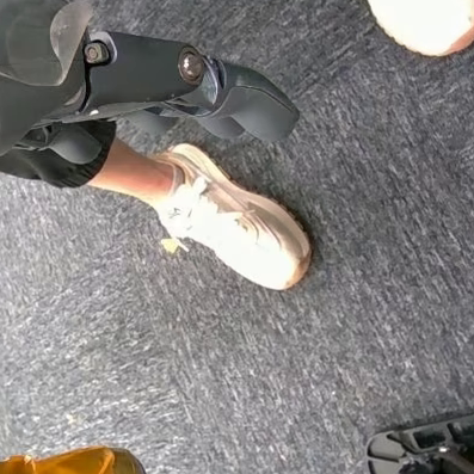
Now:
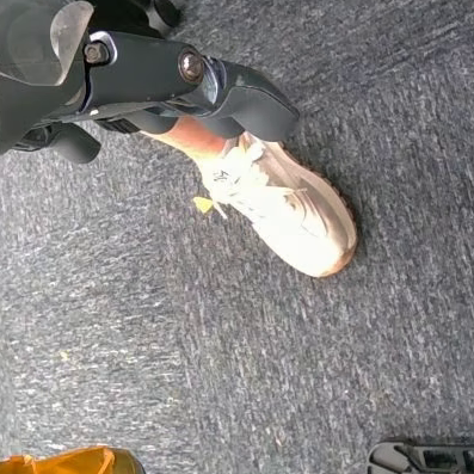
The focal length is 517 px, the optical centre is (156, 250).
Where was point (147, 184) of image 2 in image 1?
[117, 237]
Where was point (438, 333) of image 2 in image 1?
[402, 318]
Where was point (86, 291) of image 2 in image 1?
[80, 350]
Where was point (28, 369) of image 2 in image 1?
[38, 439]
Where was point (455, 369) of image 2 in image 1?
[424, 349]
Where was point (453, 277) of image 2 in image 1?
[401, 264]
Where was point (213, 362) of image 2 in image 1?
[208, 392]
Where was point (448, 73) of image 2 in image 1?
[354, 86]
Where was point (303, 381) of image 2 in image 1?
[293, 392]
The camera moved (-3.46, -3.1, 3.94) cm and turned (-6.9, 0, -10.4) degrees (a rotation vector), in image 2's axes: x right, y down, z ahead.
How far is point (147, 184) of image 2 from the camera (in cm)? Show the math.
Same point in image 1: (117, 237)
Lens distortion: small
With the camera's turn undone = (117, 237) rotated by (6.9, 0, 10.4) degrees = (125, 168)
Disparity in x = 125 - 147 = -22 px
Pixels from centre = 125 - 156 = -31 px
Depth = (focal length × move right - pixels from centre × move ahead) / disparity = (517 × (-3.46) - (-31) × 3.94) / (-22) = (-1788.82 - (-122.14)) / (-22) = -1666.68 / (-22) = 75.8 cm
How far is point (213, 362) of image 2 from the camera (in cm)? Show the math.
Same point in image 1: (208, 392)
Lens distortion: small
With the camera's turn undone = (208, 392) rotated by (6.9, 0, 10.4) degrees = (186, 334)
Disparity in y = 334 - 362 = -28 px
Pixels from centre = 334 - 250 = 84 px
Depth = (focal length × move down - pixels from centre × move ahead) / disparity = (517 × (-3.1) - 84 × 3.94) / (-28) = (-1602.7 - 330.96) / (-28) = -1933.66 / (-28) = 69.1 cm
